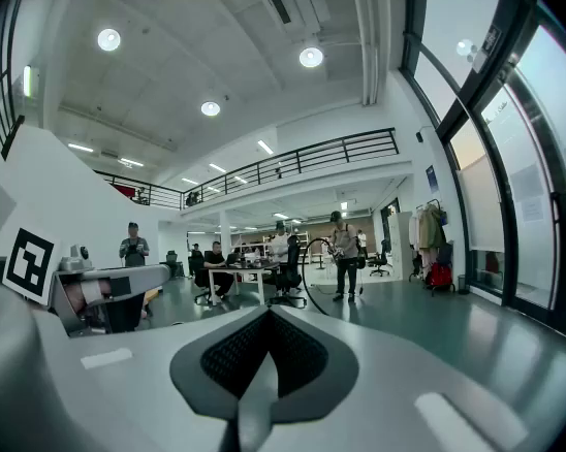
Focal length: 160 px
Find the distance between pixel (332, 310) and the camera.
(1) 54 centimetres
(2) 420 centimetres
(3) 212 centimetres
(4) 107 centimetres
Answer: (3)
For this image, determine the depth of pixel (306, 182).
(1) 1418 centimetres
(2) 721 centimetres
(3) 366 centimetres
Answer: (3)
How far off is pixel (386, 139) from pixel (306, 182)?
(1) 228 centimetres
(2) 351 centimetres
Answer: (1)
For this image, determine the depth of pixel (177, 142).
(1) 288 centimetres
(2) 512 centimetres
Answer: (2)
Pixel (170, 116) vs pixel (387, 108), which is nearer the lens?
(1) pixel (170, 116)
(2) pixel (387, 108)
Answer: (2)
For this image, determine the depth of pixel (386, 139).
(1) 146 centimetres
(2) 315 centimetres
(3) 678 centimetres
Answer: (2)
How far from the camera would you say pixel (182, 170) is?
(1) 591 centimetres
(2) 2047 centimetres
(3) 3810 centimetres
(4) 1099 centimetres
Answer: (1)
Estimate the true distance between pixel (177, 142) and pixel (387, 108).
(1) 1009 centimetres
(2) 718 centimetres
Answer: (2)
